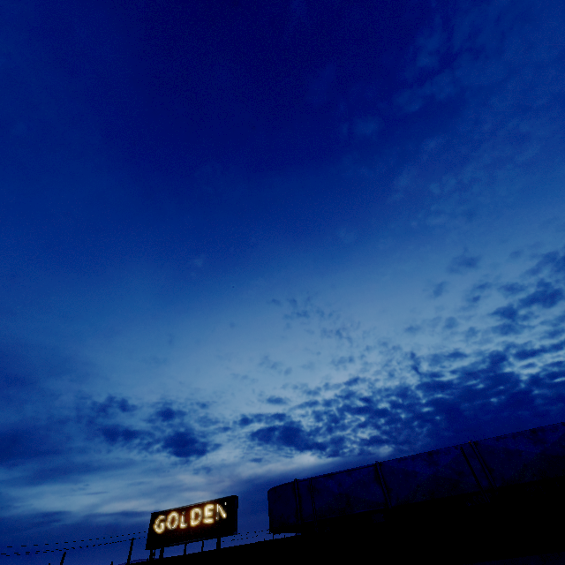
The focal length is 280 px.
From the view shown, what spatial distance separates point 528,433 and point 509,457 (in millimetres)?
315

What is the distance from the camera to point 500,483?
268cm

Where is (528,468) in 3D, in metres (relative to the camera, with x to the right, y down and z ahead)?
(2.31, 1.75, 2.66)

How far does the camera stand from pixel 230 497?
14883mm

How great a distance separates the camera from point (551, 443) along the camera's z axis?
8.84ft

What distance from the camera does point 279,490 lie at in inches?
136

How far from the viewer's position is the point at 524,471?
2.65 m

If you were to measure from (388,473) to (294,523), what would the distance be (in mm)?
1192

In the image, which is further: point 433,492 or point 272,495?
point 272,495

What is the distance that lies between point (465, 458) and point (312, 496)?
1.68 meters

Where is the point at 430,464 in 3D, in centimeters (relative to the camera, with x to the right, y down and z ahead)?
(155, 192, 297)

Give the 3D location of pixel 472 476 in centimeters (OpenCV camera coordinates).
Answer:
(187, 191, 278)

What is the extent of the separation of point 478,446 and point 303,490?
1.96 meters

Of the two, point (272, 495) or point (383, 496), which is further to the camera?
point (272, 495)

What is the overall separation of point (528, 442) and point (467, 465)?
0.62 metres

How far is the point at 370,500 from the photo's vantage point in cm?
300

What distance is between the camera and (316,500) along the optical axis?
3.19 m

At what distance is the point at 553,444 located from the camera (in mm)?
2688

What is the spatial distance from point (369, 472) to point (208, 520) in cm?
1604

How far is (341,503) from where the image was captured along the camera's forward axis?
3.08m
